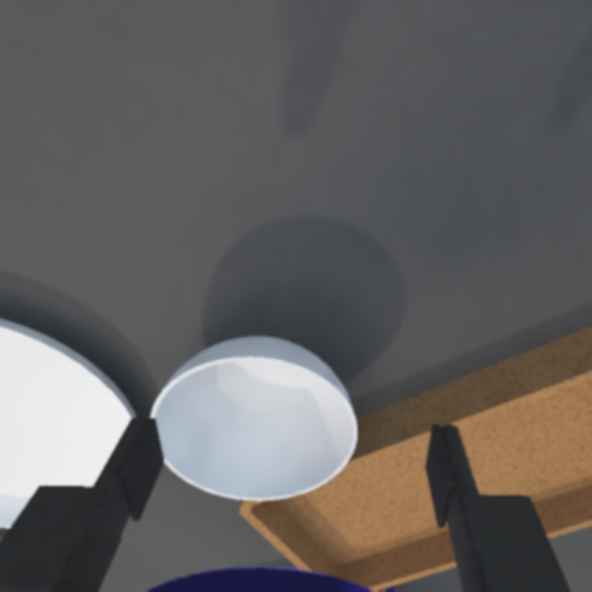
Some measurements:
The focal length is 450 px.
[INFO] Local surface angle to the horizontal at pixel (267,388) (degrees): 0 degrees
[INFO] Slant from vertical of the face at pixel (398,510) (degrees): 90 degrees
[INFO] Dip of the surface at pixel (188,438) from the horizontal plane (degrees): 67 degrees
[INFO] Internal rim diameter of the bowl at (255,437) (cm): 8 cm
